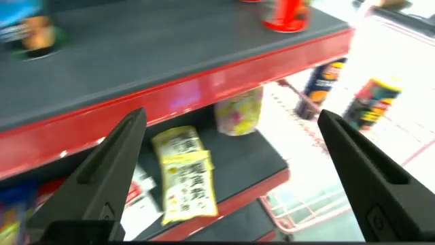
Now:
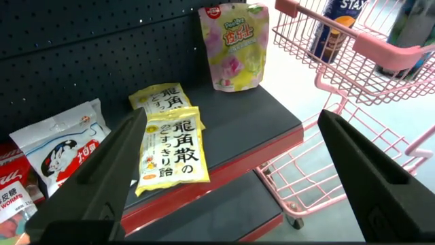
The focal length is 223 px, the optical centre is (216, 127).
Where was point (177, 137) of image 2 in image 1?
[192, 178]
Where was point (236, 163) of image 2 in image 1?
[236, 199]
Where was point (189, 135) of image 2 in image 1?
[202, 176]
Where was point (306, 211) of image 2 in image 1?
[295, 229]
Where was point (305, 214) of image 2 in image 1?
[294, 230]
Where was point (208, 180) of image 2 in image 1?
[217, 214]
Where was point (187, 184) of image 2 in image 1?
[200, 216]
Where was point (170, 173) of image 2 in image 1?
[188, 209]
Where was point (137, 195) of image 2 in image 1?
[163, 225]
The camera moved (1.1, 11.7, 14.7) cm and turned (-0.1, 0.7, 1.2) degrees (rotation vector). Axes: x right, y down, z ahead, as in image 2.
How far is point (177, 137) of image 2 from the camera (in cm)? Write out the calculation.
In image 1: (192, 178)
Lens distortion: small
With the camera's turn undone = (192, 178) rotated by (0.1, -0.7, -1.2) degrees = (190, 178)
Shift in y = 178 - 137 = 41 px
Pixels from centre = 178 - 127 = 51 px
Depth = (focal length · move down - pixels from centre · move ahead) / shift = (223 · 11.7 - 51 · 14.7) / 41 = (2609.1 - 749.7) / 41 = 1859.4 / 41 = 45.4 cm
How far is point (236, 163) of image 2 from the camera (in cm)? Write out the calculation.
In image 1: (236, 199)
Lens distortion: small
With the camera's turn undone = (236, 199) rotated by (0.1, -0.7, -1.2) degrees = (235, 198)
Shift in y = 198 - 163 = 35 px
Pixels from centre = 198 - 127 = 71 px
Depth = (focal length · move down - pixels from centre · move ahead) / shift = (223 · 11.7 - 71 · 14.7) / 35 = (2609.1 - 1043.7) / 35 = 1565.4 / 35 = 44.7 cm
